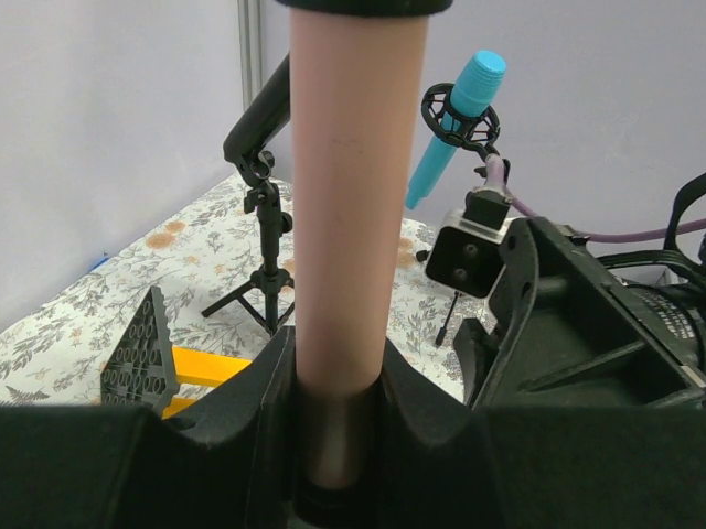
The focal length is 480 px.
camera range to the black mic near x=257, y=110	399 mm
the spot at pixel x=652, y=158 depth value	671 mm
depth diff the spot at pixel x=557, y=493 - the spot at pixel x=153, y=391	-344 mm
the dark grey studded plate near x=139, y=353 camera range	423 mm
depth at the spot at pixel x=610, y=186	712 mm
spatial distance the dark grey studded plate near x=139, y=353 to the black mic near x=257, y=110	240 mm
